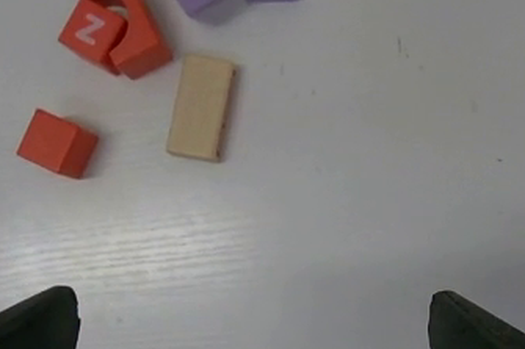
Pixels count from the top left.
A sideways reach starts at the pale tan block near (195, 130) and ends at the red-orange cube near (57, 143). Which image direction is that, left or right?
left
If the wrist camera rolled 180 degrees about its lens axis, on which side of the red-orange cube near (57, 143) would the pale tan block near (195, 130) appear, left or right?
left
